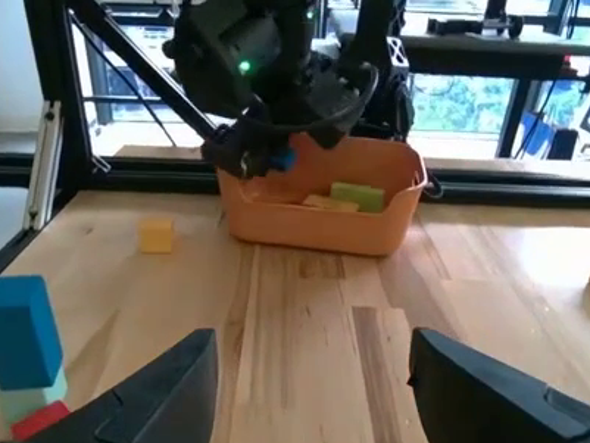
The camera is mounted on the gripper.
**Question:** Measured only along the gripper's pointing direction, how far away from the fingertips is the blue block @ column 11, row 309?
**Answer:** Approx. 0.127 m

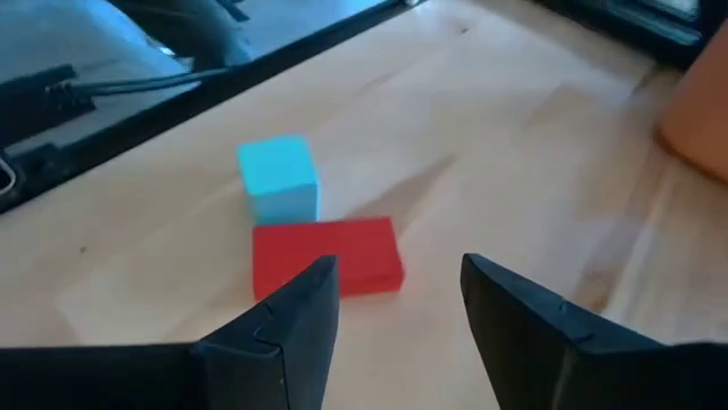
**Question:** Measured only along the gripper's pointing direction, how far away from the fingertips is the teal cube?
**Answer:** Approx. 0.057 m

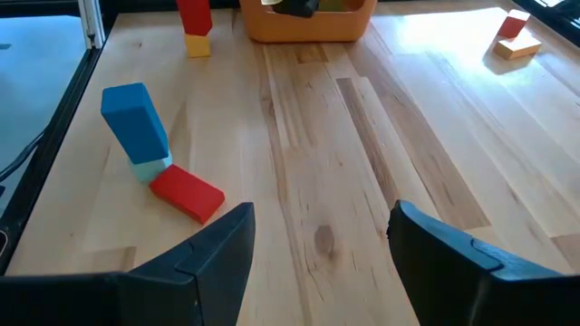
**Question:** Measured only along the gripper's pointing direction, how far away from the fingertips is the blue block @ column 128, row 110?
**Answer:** Approx. 0.117 m

